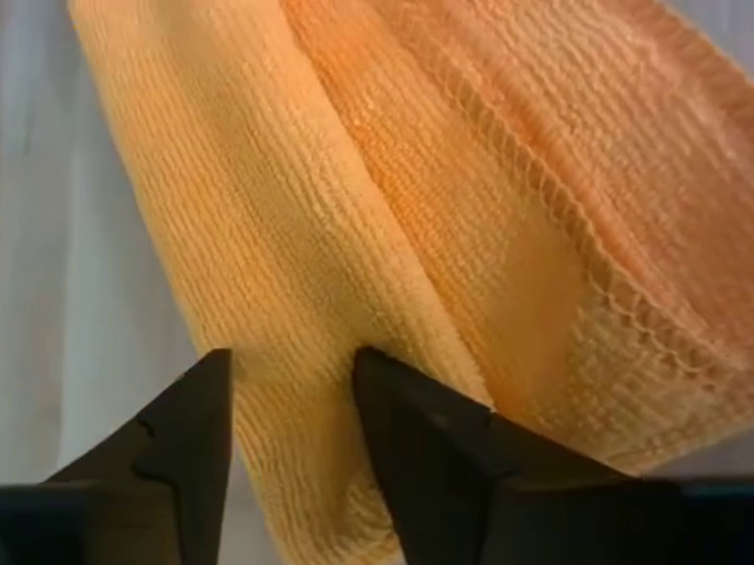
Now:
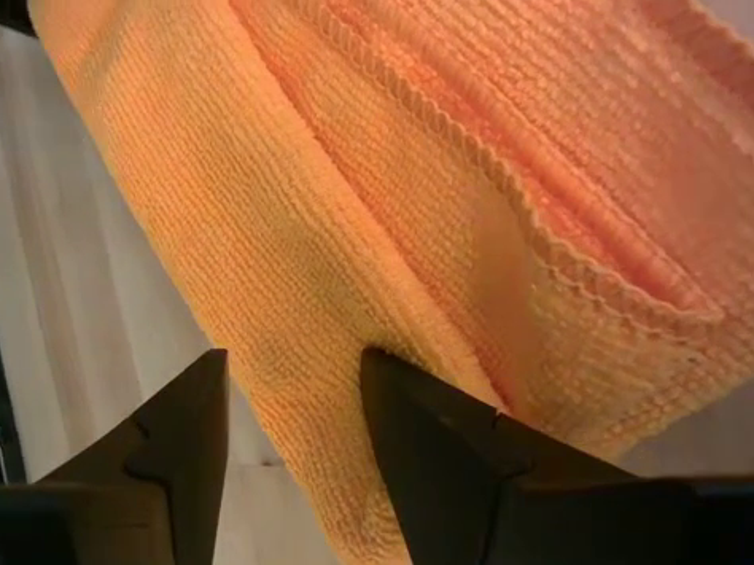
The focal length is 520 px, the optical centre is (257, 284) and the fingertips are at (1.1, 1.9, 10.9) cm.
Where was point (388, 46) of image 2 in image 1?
[463, 61]
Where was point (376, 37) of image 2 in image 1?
[451, 49]
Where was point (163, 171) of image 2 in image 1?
[171, 130]
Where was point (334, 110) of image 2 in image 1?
[390, 106]
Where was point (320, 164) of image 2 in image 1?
[350, 161]
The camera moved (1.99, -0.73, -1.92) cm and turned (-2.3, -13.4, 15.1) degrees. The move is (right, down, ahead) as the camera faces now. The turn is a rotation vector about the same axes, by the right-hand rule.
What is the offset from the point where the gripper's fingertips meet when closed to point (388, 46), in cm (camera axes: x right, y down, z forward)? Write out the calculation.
In image 1: (463, 61)
Lens distortion: small
Corrected for the turn = (463, 61) rotated by (2.3, 13.4, -15.1) degrees = (544, -63)
Parallax in x = 544 - 388 = 156 px
Pixels from centre = 544 - 257 = 287 px
Depth = (focal length * move right - pixels from centre * move ahead) / parallax = (520 * 1.99 - 287 * (-1.92)) / 156 = (1034.8 - (-551.04)) / 156 = 1585.84 / 156 = 10.2 cm
Right of the camera = (x - centre x) * depth / focal length = (388 - 257) * 10.2 / 520 = 2.6 cm
Down from the camera = (y - centre y) * depth / focal length = (46 - 284) * 10.2 / 520 = -4.7 cm
From the fingertips = (right, down, depth) - fingertips = (2.6, -4.7, 10.2) - (1.1, 1.9, 10.9) = (1.5, -6.6, -0.7) cm
If I closed now, would that point be between the fingertips? no
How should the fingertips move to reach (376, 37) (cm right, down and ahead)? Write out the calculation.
In image 1: (451, 49)
Lens distortion: small
Corrected for the turn = (451, 49) rotated by (2.3, 13.4, -15.1) degrees = (526, -70)
Parallax in x = 526 - 376 = 150 px
Pixels from centre = 526 - 257 = 269 px
Depth = (focal length * move right - pixels from centre * move ahead) / parallax = (520 * 1.99 - 269 * (-1.92)) / 150 = (1034.8 - (-516.48)) / 150 = 1551.28 / 150 = 10.3 cm
Right of the camera = (x - centre x) * depth / focal length = (376 - 257) * 10.3 / 520 = 2.4 cm
Down from the camera = (y - centre y) * depth / focal length = (37 - 284) * 10.3 / 520 = -4.9 cm
From the fingertips = (right, down, depth) - fingertips = (2.4, -4.9, 10.3) - (1.1, 1.9, 10.9) = (1.3, -6.8, -0.6) cm
If I closed now, would that point be between the fingertips? no
